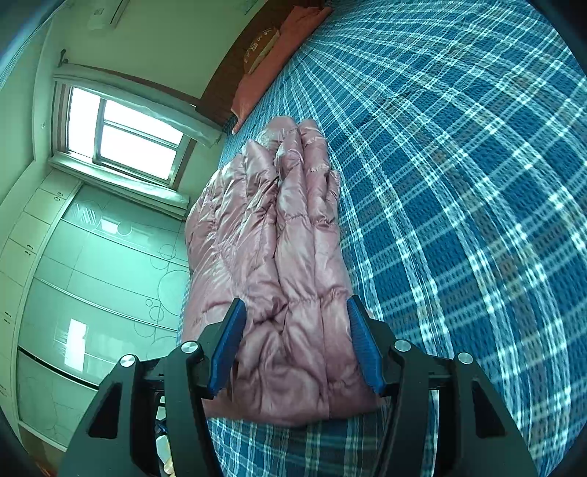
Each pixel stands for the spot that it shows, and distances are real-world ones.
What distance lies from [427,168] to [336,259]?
3.88 inches

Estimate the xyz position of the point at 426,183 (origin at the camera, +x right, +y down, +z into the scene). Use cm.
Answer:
(9.4, -4.7, 14.0)

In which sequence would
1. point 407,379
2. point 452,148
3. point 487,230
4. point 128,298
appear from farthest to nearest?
point 128,298, point 452,148, point 487,230, point 407,379

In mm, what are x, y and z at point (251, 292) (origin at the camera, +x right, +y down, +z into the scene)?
(-30, 30, 151)

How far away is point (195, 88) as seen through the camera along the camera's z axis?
1.478 meters

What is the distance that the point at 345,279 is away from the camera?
0.494 ft

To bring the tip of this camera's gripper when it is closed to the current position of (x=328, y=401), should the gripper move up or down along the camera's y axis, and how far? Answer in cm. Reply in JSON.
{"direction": "down", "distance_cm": 5.4}

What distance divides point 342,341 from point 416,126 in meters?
0.182

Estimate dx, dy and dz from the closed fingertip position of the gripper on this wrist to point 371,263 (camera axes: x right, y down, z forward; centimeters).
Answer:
(5.6, -2.6, 3.6)

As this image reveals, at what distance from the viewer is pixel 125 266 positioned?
184.3 cm

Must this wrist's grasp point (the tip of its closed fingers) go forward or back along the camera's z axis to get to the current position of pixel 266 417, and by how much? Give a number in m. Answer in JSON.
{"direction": "back", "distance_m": 0.023}

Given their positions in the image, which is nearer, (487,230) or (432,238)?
(487,230)

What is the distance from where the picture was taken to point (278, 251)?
171mm

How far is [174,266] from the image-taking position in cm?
223.3

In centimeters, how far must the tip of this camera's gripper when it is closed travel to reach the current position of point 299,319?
0.7

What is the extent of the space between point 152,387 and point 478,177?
201 millimetres

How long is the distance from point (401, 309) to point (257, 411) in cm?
10.9

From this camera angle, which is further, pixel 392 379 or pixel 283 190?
pixel 283 190

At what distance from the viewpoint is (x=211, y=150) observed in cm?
192.4

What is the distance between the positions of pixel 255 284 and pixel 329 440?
0.451ft

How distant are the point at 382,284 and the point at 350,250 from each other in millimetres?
47

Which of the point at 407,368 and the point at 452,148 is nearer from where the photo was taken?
the point at 407,368

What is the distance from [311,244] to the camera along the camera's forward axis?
167mm

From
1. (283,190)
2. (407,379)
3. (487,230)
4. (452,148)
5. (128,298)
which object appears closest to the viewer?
(407,379)

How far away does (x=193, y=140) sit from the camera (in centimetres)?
182.3

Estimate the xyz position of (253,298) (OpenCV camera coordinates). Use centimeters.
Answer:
(-2.8, 3.3, 14.7)

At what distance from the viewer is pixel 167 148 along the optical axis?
1977 millimetres
